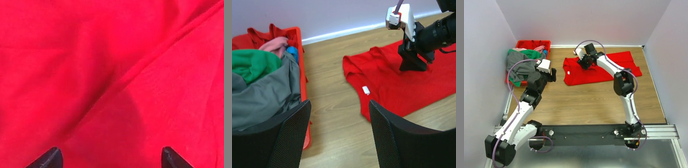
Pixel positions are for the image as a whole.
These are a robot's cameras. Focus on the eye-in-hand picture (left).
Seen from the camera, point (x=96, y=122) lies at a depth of 0.177 m.
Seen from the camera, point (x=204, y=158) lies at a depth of 0.201 m.
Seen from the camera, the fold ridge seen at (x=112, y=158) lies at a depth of 0.182 m.
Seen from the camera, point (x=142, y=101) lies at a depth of 0.181 m.
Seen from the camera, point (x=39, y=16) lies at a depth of 0.176 m.
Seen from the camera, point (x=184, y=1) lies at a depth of 0.182 m.
